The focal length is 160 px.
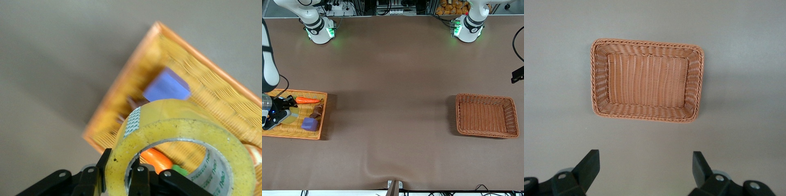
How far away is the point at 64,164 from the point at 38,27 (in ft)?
1.241

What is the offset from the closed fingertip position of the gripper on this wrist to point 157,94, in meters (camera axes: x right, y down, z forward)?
(0.058, -0.068, 0.129)

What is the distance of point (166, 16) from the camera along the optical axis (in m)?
0.318

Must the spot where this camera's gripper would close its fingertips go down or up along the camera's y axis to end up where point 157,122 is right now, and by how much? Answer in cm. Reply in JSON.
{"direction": "up", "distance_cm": 4.4}

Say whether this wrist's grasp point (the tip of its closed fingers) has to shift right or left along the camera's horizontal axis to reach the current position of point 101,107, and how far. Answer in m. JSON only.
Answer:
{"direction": "left", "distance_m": 0.050}

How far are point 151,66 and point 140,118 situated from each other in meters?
0.224

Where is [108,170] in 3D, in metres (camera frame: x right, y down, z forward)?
(-0.018, 0.054, 0.119)

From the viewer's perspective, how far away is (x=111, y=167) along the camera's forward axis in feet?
0.386

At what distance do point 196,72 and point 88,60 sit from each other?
0.241m

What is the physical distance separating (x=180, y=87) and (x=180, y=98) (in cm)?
2.1

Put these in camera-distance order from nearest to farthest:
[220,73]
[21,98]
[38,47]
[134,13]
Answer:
[220,73] < [134,13] < [38,47] < [21,98]

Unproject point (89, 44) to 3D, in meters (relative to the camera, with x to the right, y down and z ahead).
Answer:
(-0.099, -0.126, 0.366)

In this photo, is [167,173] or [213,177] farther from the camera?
[213,177]

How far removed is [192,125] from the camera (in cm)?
10.3

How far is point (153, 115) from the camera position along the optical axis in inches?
4.54

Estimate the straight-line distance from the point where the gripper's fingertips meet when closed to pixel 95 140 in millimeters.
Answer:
207

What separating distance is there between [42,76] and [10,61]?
0.105 metres

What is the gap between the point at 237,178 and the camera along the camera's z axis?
4.40 inches

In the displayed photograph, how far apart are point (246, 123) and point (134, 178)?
323 millimetres

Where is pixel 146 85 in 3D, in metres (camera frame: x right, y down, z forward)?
(0.032, -0.030, 0.349)

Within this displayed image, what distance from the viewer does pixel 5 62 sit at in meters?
0.427

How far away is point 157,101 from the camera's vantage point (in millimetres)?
140

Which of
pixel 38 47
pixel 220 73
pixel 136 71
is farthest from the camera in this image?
pixel 38 47

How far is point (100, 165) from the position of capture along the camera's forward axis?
0.414 feet

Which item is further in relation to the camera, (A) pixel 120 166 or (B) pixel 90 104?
(B) pixel 90 104

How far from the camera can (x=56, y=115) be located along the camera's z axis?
43.2 cm

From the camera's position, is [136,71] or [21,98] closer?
[136,71]
